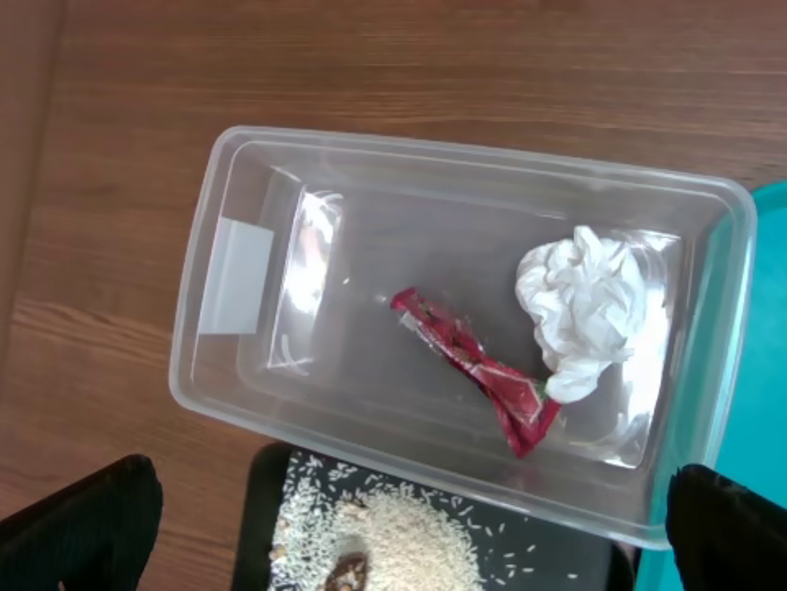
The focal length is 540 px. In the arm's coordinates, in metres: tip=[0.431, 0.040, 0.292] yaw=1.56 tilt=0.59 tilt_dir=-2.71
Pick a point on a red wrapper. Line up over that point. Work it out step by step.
Red wrapper: at (525, 411)
Spot straight below the gripper: (526, 377)
Gap right in the image ~ -0.001 m
Gap up in the image ~ -0.023 m
Image right, in the arm's axes = (cos(yaw), sin(yaw)) = (cos(1.56), sin(1.56)) = (0.011, 1.000)
Image up, in the arm's axes = (-sin(yaw), cos(yaw)) = (-1.000, 0.011)
Move = gap right * image right + gap up * image up = -0.001 * (0.011, 1.000) + (-0.023) * (-1.000, 0.011) = (0.023, -0.001) m
Target = tip + move = (0.431, 0.040) + (0.023, -0.001) = (0.454, 0.039) m
Length of the move = sqrt(0.023**2 + (-0.001)**2) = 0.023 m
Lined up before the move (within 0.02 m)? 0.023 >= 0.02, so no
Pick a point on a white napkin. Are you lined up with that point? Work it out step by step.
White napkin: at (581, 281)
Spot straight below the gripper: (526, 377)
Gap right in the image ~ 0.035 m
Gap up in the image ~ 0.060 m
Image right, in the arm's axes = (cos(yaw), sin(yaw)) = (cos(1.56), sin(1.56)) = (0.011, 1.000)
Image up, in the arm's axes = (-sin(yaw), cos(yaw)) = (-1.000, 0.011)
Move = gap right * image right + gap up * image up = 0.035 * (0.011, 1.000) + 0.060 * (-1.000, 0.011) = (-0.060, 0.036) m
Target = tip + move = (0.431, 0.040) + (-0.060, 0.036) = (0.371, 0.076) m
Length of the move = sqrt((-0.060)**2 + 0.036**2) = 0.070 m
Lined up (within 0.02 m)? 0.070 >= 0.02, so no
